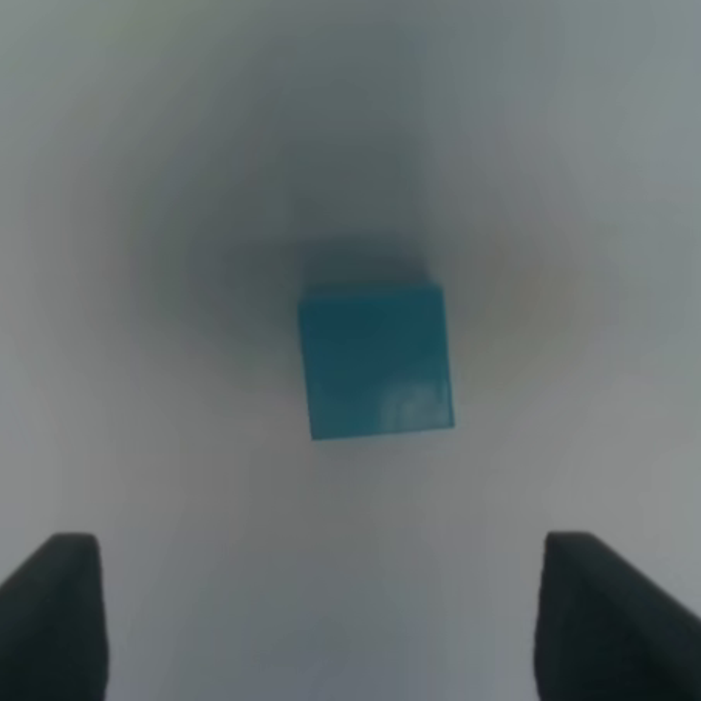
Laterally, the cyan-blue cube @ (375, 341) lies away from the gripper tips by 0.015 m to the right.
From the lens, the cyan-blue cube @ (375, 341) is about 0.243 m away.
